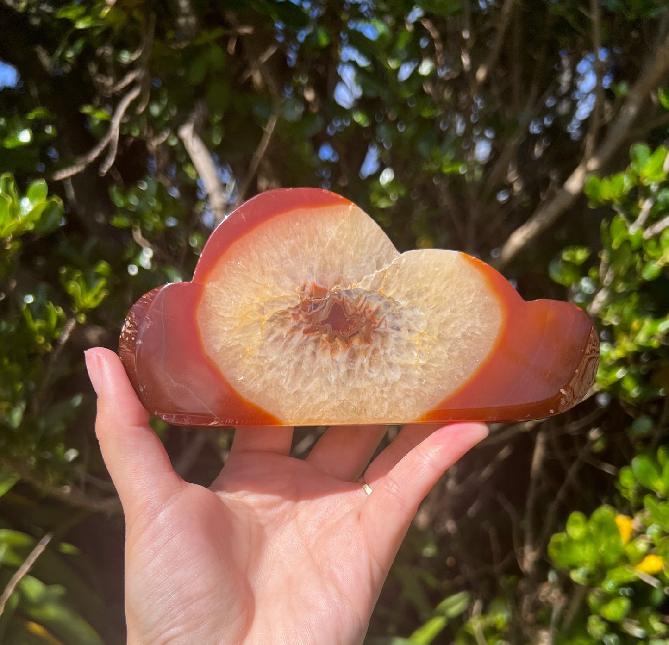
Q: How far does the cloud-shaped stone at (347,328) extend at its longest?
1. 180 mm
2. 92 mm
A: 1. 180 mm
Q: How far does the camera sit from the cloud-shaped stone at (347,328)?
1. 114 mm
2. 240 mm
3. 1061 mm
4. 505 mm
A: 2. 240 mm
